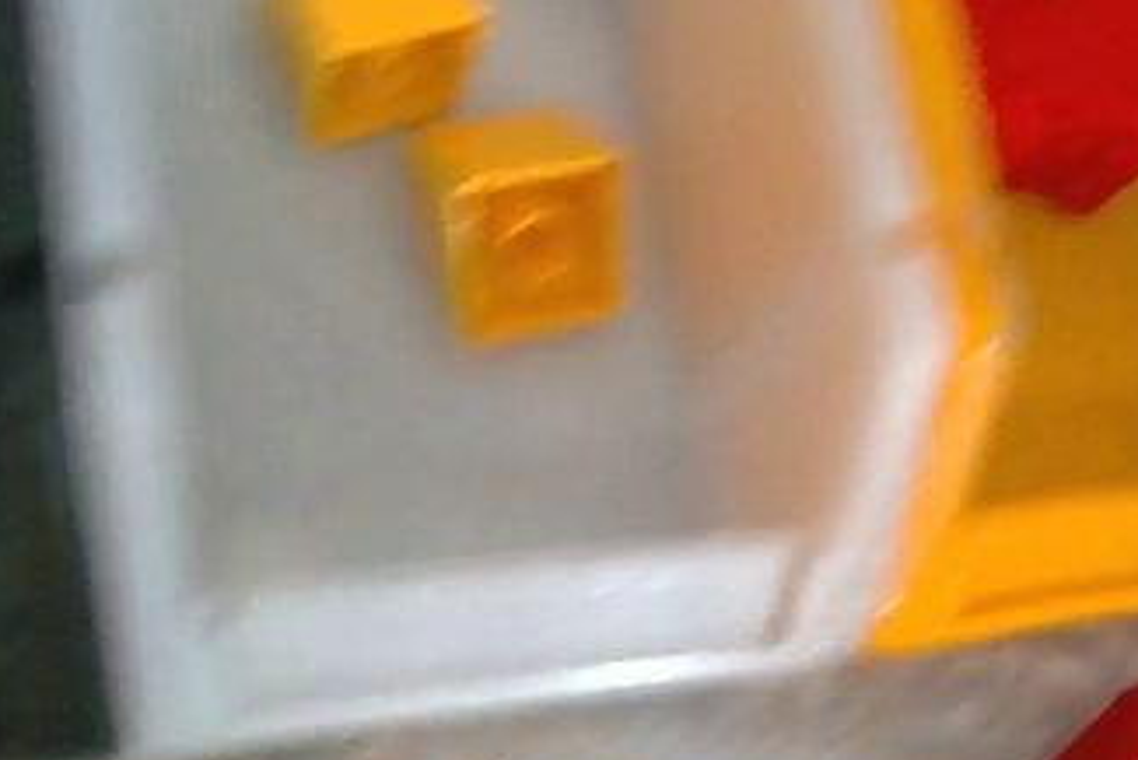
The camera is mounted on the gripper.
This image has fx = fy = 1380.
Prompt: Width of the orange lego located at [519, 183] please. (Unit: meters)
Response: 0.034 meters.

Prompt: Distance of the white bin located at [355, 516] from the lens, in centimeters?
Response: 25.0 centimeters.

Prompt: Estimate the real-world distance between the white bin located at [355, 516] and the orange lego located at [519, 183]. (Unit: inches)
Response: 2.6 inches.

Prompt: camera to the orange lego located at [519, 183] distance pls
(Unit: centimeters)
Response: 23.8 centimeters.

